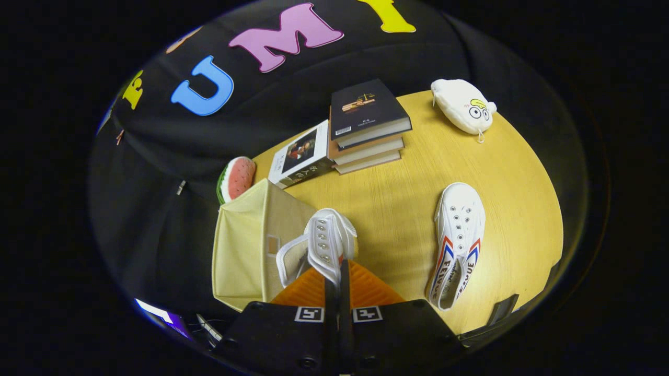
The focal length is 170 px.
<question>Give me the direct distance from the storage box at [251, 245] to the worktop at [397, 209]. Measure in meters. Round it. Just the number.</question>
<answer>0.38</answer>
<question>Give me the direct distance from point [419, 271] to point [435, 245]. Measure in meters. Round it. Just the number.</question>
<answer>0.06</answer>
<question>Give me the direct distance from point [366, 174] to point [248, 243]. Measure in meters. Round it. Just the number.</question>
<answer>0.37</answer>
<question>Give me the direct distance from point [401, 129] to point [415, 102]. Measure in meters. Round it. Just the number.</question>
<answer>0.28</answer>
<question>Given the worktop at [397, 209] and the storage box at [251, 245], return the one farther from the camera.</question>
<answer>storage box</answer>
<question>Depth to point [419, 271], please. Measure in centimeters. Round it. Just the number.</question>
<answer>26</answer>
